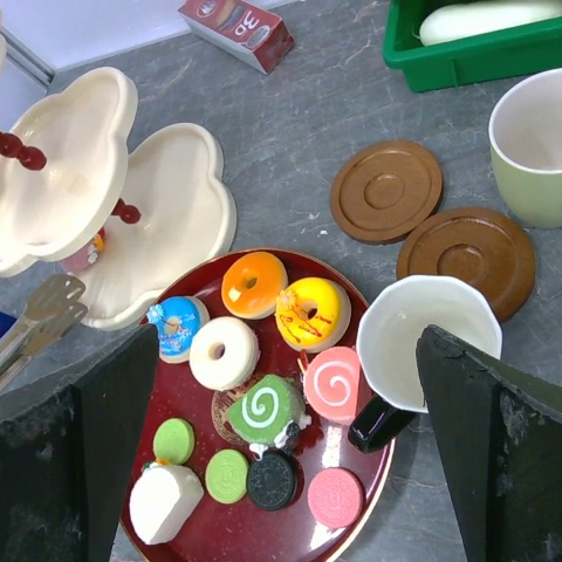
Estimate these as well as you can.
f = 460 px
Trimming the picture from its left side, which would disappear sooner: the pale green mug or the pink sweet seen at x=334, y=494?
The pink sweet.

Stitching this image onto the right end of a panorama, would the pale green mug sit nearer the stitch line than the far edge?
No.

